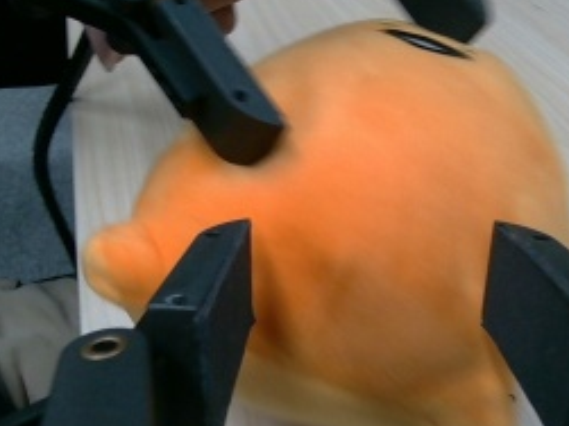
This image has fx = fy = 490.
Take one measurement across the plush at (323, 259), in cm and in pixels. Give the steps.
True size ≈ 12.1 cm
Endpoints: (276, 416), (395, 21)
Size in the image = √((395 − 276)² + (416 − 21)²) = 413 px
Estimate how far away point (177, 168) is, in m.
0.12
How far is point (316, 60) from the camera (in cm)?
13.7
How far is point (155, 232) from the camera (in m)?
0.11
